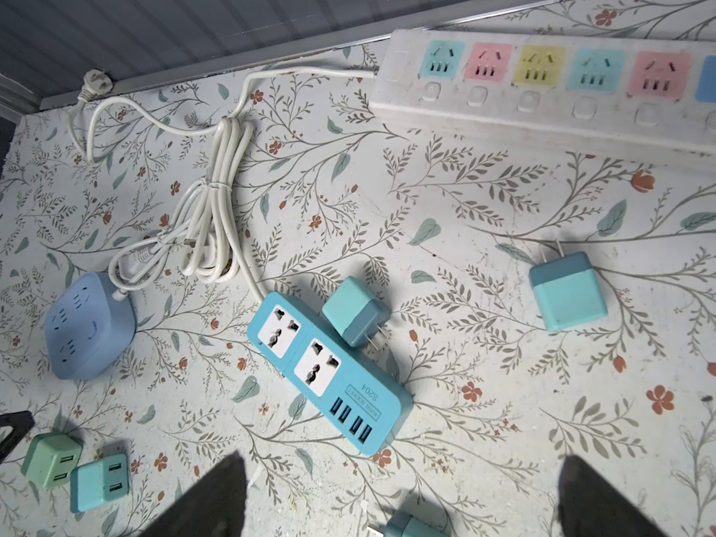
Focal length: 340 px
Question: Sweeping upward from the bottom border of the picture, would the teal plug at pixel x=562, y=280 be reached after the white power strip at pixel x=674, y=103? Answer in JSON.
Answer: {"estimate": "no"}

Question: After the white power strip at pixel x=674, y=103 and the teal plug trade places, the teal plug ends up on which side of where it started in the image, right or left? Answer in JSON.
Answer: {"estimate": "right"}

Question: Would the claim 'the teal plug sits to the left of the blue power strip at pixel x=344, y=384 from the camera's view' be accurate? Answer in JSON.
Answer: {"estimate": "no"}

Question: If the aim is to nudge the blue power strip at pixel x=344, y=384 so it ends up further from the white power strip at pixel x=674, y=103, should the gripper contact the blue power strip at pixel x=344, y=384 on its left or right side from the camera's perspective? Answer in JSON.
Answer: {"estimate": "right"}

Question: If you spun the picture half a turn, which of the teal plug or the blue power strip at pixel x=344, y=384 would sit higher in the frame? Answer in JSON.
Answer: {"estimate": "the blue power strip"}

